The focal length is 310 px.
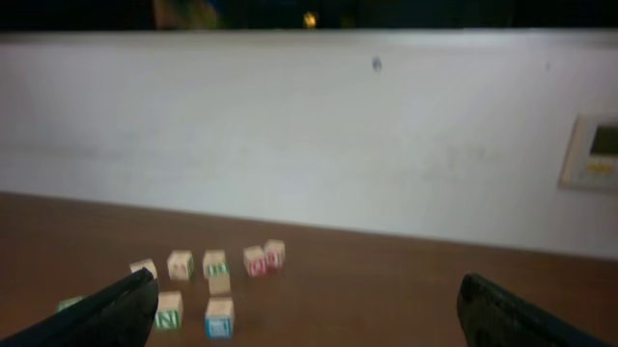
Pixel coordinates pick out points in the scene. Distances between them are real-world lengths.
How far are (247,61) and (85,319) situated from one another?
0.601 metres

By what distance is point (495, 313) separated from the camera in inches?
3.00

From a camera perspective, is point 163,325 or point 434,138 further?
point 434,138

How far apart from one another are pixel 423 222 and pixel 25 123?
3.140 feet

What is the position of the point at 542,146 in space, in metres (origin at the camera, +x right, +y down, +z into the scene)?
(0.420, -0.047, 0.553)

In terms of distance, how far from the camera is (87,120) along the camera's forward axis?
72.0cm

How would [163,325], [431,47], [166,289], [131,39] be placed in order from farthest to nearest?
[131,39] → [431,47] → [166,289] → [163,325]

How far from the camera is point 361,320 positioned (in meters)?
0.420

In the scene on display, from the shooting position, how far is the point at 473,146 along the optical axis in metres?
0.576

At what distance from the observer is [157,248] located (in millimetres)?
577

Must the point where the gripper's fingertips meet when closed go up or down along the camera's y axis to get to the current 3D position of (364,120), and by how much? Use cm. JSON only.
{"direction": "up", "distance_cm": 13.5}

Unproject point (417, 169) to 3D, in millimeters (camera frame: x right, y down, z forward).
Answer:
(216, -6, 608)

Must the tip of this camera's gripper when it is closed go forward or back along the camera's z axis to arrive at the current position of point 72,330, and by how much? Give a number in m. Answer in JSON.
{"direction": "back", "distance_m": 0.033}

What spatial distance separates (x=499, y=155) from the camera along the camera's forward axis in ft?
1.874

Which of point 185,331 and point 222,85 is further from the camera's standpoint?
point 222,85

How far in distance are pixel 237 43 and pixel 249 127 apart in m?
0.164

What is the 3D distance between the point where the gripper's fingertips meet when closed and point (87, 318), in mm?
55

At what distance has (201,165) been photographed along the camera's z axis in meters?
0.697

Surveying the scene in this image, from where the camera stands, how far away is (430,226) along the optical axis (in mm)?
638

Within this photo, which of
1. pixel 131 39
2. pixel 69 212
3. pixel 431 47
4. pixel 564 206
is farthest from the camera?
pixel 69 212

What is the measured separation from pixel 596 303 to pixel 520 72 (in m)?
0.376

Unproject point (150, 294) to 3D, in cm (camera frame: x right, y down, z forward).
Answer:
(-4.6, 3.6, 9.1)

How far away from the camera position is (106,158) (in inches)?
29.20

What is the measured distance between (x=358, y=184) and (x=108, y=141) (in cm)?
58.3

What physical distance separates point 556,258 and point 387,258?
31.8 cm

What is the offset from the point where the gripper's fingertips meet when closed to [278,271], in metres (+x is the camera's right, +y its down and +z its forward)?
(-0.046, 0.130, 0.425)

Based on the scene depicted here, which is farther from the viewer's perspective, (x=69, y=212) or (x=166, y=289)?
(x=69, y=212)
